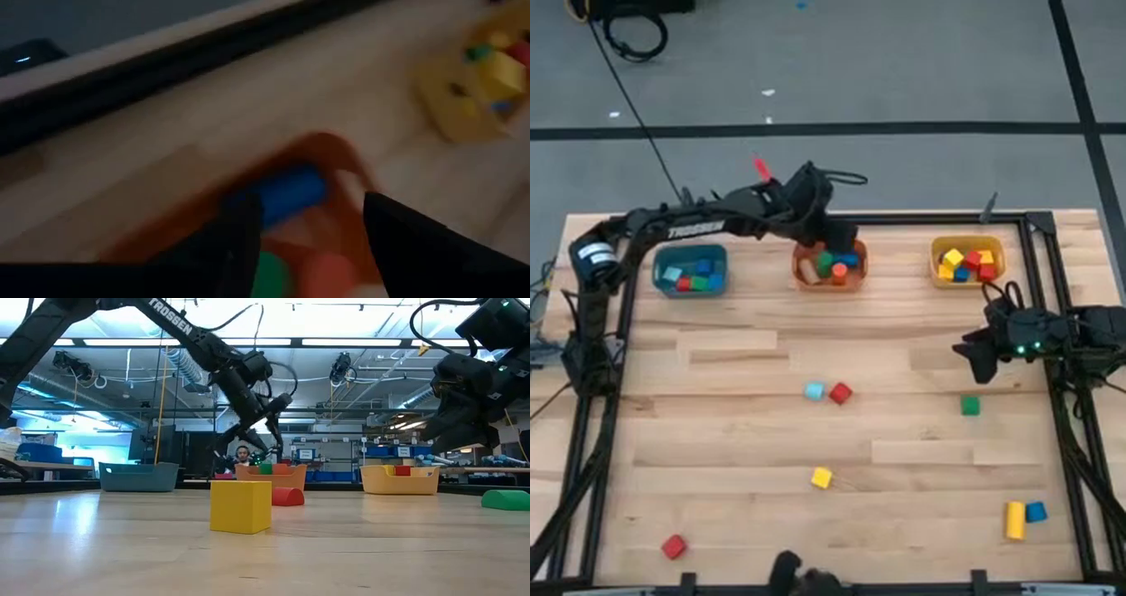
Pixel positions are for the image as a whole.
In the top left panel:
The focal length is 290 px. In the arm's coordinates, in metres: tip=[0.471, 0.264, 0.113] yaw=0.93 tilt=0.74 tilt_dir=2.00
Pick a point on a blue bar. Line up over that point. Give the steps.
Blue bar: at (291, 192)
Where the gripper would land: (247, 222)
Offset right in the image ≈ 0.018 m
Offset up in the image ≈ 0.017 m
Image right, in the arm's axes = (cos(yaw), sin(yaw)) = (cos(0.93), sin(0.93)) = (0.598, 0.802)
Image up, in the arm's axes = (-sin(yaw), cos(yaw)) = (-0.802, 0.598)
Move = offset right × image right + offset up × image up = 0.018 × (0.598, 0.802) + 0.017 × (-0.802, 0.598) = (-0.003, 0.025) m
Target = tip + move = (0.471, 0.264) + (-0.003, 0.025) = (0.468, 0.289) m
Distance to move = √((-0.003)² + 0.025²) = 0.025 m
Lined up before the move (within 0.02 m)? 0.025 ≥ 0.02, so no
